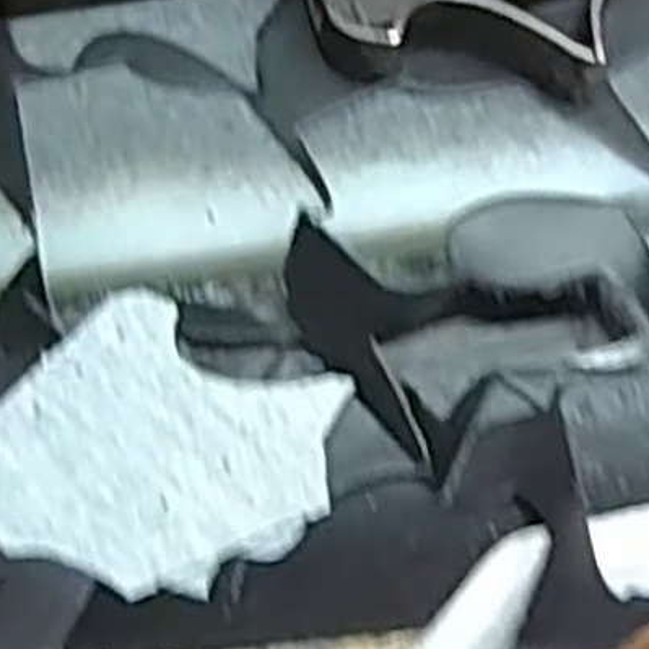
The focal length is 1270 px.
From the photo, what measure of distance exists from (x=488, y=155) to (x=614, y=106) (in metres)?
0.050

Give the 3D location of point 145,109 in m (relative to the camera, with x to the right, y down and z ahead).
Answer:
(-0.067, -0.080, 0.472)

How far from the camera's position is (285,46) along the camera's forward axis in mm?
478

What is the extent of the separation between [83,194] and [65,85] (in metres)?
0.046

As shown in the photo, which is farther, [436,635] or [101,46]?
[101,46]

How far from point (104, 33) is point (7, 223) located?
0.085 meters

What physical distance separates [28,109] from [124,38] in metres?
0.046

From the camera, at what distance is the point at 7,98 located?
0.470 meters

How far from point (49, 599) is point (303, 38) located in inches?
8.81

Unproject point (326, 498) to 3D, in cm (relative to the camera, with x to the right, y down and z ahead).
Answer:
(0.0, 6.1, 44.8)

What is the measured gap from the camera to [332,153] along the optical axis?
0.464 metres

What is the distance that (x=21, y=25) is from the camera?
0.481 metres

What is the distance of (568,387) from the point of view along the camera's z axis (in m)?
0.472

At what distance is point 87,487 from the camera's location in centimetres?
44.8

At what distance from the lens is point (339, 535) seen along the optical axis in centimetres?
44.6

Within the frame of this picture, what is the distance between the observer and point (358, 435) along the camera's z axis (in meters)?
0.469

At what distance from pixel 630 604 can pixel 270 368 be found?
152 mm

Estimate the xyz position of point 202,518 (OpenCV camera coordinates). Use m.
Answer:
(-0.043, 0.068, 0.446)

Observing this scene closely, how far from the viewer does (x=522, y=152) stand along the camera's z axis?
0.466m
